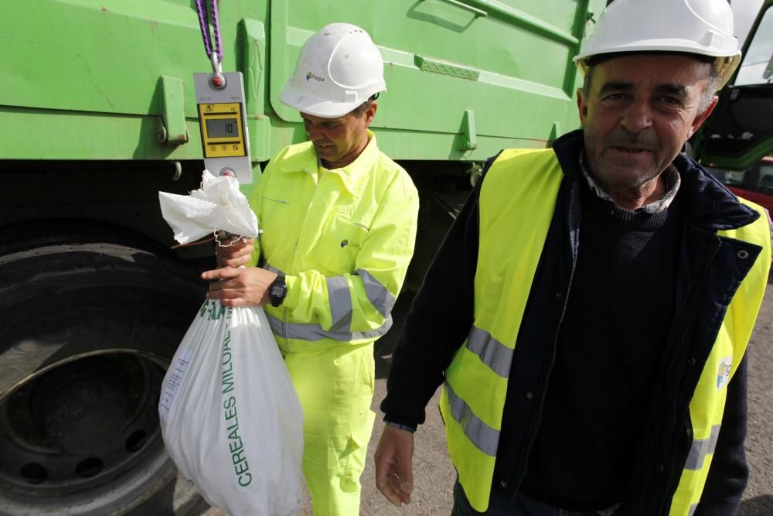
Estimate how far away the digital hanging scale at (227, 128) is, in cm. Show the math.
Edges: (228, 72), (240, 183)
Real size ≈ 30.0 cm
Size in pixels = √((240 - 228)² + (183 - 72)²) = 112 px
Focal length ≈ 470 px
Distance from the camera = focal length · real size / size in pixels = 470 · 30.0 / 112 = 125.9 cm
